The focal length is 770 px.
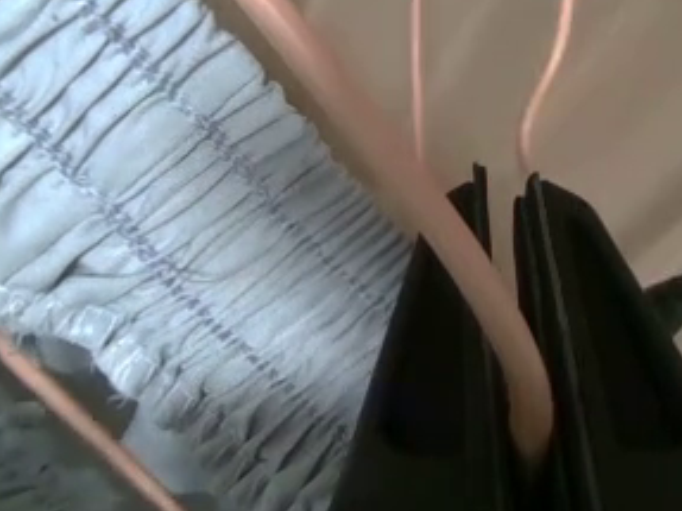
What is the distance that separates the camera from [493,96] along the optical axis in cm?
66.0

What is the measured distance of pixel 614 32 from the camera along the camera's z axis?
580 mm

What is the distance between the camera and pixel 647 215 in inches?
28.15

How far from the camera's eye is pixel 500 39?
61.0 centimetres

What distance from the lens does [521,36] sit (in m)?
0.604

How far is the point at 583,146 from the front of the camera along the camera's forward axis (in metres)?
0.673

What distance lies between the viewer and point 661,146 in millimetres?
654

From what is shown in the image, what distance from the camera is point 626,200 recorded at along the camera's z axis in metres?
0.710
